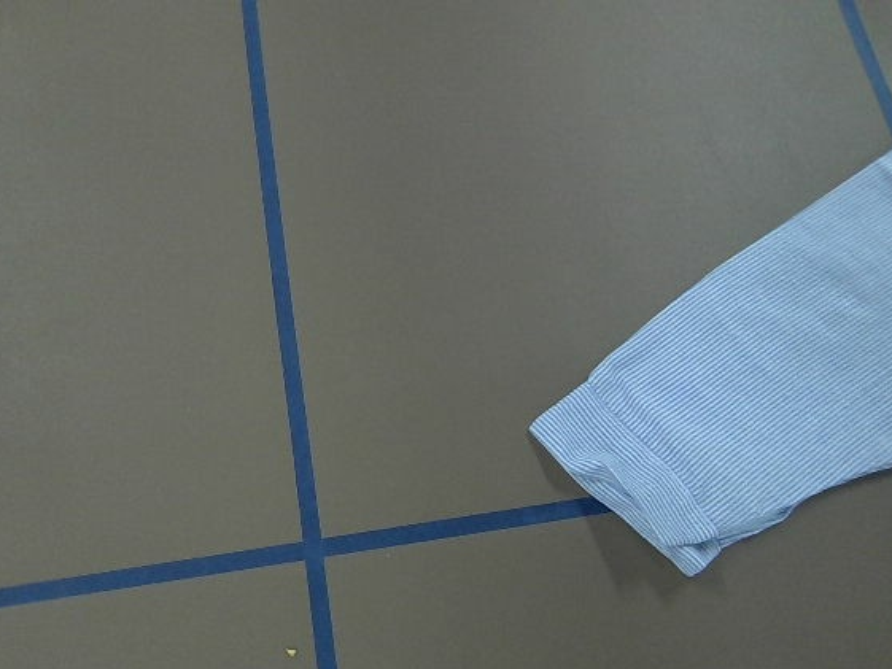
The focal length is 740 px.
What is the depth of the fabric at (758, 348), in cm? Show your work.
Physical span ≈ 13.6 cm
Opposite edges: (709, 275), (847, 480)
Apparent span = sqrt((847 - 709)^2 + (480 - 275)^2) = 247 px
Depth = focal length * physical span / apparent span = 740 * 13.6 / 247 = 40.7 cm
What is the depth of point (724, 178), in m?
0.457
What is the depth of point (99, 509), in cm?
40.2
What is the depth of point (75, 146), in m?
0.460
